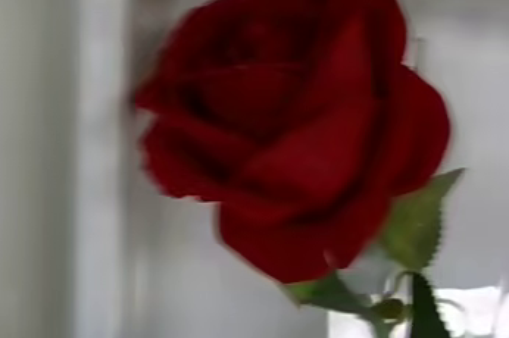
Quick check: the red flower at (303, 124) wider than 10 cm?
no

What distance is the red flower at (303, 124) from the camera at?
Approximately 14.7 cm.

